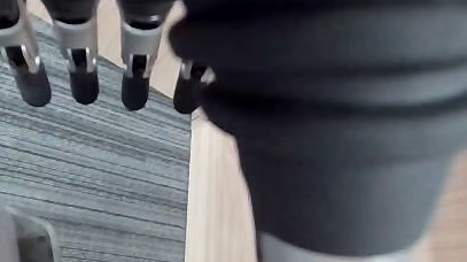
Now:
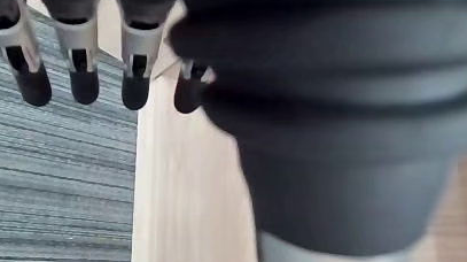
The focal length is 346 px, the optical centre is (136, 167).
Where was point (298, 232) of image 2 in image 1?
on the gripper
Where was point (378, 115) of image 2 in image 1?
on the gripper
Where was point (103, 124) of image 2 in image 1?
[157, 162]
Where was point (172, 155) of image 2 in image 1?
[226, 195]
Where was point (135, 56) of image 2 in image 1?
on the gripper
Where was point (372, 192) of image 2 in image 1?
on the gripper
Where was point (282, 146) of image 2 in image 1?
on the gripper
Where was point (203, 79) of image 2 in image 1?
on the gripper
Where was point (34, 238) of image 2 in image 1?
out of view
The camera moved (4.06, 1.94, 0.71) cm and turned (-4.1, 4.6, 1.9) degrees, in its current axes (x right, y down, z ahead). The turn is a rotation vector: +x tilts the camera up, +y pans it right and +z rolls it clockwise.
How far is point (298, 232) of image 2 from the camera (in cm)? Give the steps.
Same point in image 1: it moves with the camera, so can't triangulate
Depth by eye: about 4.5 cm
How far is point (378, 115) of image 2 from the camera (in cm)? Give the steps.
Same point in image 1: it moves with the camera, so can't triangulate
Depth by eye: about 3.8 cm
